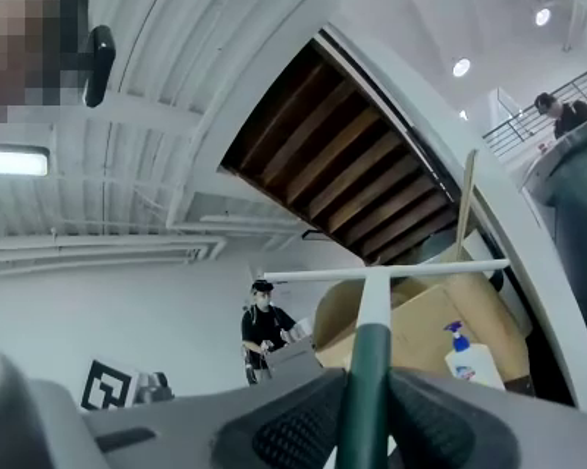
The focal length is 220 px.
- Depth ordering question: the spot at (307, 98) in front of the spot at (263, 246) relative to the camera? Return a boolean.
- True
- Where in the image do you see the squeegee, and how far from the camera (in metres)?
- (361, 368), 0.10 m
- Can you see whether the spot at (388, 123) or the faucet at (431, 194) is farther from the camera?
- No faucet in view, so I can't say.
